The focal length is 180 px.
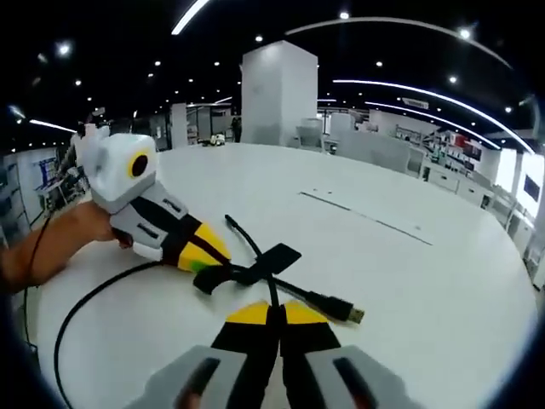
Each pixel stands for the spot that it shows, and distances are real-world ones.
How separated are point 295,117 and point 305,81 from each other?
30.42 inches

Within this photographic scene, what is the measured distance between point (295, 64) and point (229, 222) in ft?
10.51

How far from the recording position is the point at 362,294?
151 mm

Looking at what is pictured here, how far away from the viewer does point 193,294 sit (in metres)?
0.15

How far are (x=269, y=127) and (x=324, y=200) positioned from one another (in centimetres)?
271.8

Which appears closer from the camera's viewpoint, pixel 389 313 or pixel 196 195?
pixel 389 313

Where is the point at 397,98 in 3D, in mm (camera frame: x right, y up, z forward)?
(4088, 3945, 3918)

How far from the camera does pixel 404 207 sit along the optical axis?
336 mm

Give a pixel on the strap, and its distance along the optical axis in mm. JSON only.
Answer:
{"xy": [223, 275], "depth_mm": 147}

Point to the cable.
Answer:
[255, 247]

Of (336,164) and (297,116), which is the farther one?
(297,116)

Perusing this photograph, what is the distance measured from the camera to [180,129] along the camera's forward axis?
231.33 inches

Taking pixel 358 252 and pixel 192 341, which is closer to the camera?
pixel 192 341

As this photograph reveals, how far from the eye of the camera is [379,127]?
5.28 meters

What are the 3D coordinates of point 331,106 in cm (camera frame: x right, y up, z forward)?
(205.9, 394.9, 532.7)

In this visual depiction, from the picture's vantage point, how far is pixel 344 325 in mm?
124

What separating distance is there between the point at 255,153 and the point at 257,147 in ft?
0.84

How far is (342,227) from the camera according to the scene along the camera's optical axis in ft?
0.85

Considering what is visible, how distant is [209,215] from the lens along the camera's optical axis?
11.49 inches
